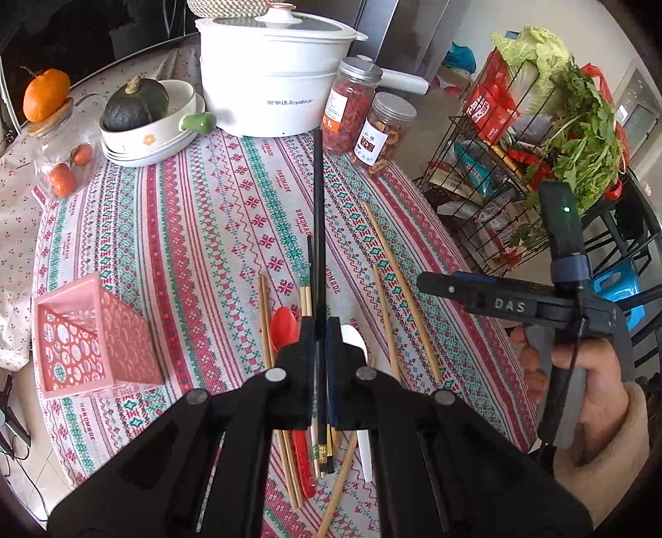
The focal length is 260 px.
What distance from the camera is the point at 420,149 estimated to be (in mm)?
1066

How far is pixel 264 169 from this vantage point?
318 millimetres

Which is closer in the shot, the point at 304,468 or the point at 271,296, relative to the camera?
the point at 304,468

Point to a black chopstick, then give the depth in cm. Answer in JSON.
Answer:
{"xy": [317, 198], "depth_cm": 16.2}

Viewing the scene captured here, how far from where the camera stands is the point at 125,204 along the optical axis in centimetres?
24.7

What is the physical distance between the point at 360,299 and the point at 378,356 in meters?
0.062

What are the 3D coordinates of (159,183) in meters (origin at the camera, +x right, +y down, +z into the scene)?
(-0.208, -0.099, 0.272)

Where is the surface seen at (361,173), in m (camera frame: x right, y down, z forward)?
(0.061, -0.128, 0.357)

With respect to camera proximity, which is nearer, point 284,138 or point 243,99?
point 243,99

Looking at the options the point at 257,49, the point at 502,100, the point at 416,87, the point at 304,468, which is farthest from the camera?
the point at 416,87

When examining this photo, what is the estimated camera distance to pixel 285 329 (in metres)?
0.224

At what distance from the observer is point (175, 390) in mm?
179

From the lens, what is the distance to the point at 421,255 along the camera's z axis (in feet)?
0.998

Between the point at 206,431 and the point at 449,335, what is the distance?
0.275 metres

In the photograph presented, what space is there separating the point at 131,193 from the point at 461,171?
0.556 meters

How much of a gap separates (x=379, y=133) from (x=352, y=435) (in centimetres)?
33.7

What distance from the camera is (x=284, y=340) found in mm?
221

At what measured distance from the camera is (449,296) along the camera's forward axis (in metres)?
0.171
